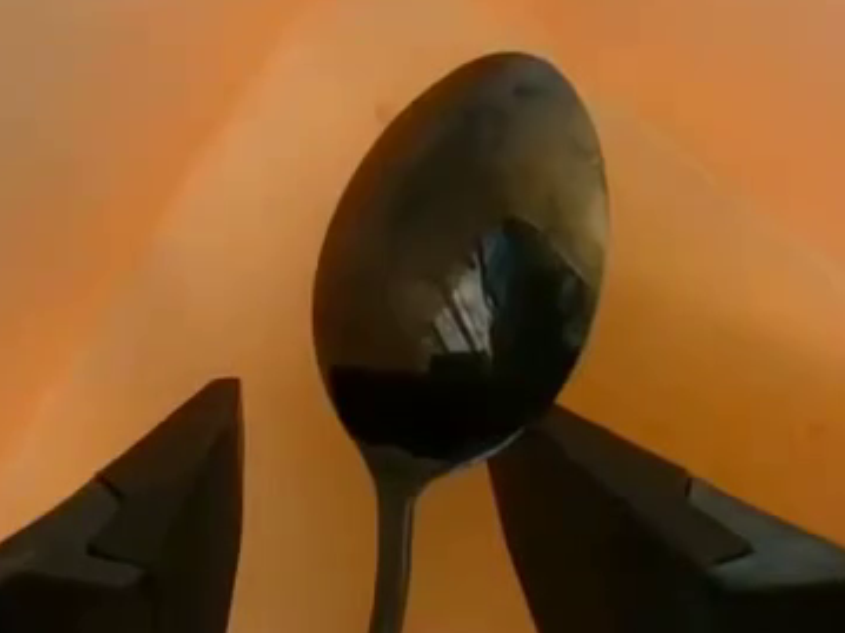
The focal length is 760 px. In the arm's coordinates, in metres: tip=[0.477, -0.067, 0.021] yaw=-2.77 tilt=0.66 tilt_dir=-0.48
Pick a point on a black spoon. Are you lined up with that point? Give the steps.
Black spoon: at (462, 260)
Spot straight below the gripper: (387, 409)
Offset right in the picture ≈ 0.017 m
Offset up in the picture ≈ 0.017 m
Picture right, in the arm's axes = (cos(yaw), sin(yaw)) = (cos(-2.77), sin(-2.77)) = (-0.932, -0.363)
Picture up, in the arm's axes = (-sin(yaw), cos(yaw)) = (0.363, -0.932)
Move = offset right × picture right + offset up × picture up = 0.017 × (-0.932, -0.363) + 0.017 × (0.363, -0.932) = (-0.010, -0.022) m
Goal = tip + move = (0.477, -0.067) + (-0.010, -0.022) = (0.467, -0.089) m
Distance to move = √((-0.010)² + (-0.022)²) = 0.024 m
Lined up (within 0.02 m)? 0.024 ≥ 0.02, so no
